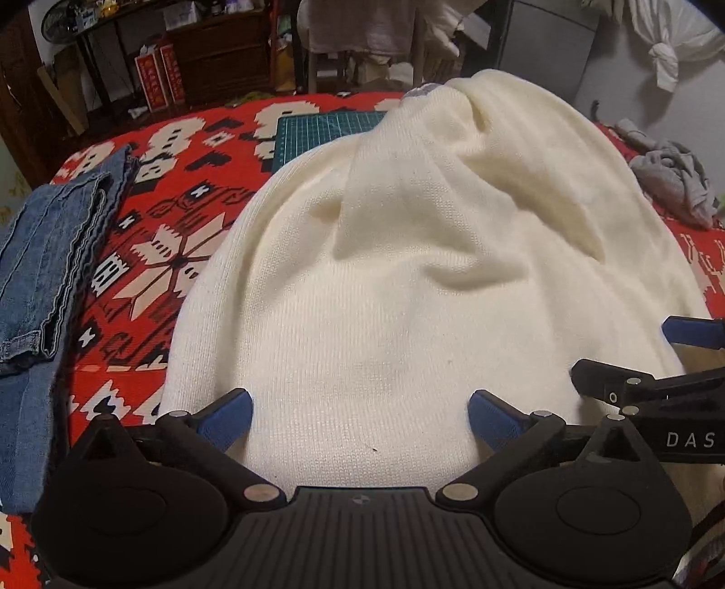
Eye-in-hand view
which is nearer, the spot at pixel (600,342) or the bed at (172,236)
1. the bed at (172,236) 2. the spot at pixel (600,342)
2. the spot at pixel (600,342)

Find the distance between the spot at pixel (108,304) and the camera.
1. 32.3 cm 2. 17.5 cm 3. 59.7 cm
2. 17.5 cm

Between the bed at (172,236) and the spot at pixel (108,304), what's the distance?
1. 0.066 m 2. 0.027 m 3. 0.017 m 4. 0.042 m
1. 0.066 m

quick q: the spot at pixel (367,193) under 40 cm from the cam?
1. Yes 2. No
1. Yes

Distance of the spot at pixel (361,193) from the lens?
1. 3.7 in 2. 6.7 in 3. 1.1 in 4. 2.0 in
2. 6.7 in

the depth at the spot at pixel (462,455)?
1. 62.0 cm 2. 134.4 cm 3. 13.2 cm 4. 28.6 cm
3. 13.2 cm

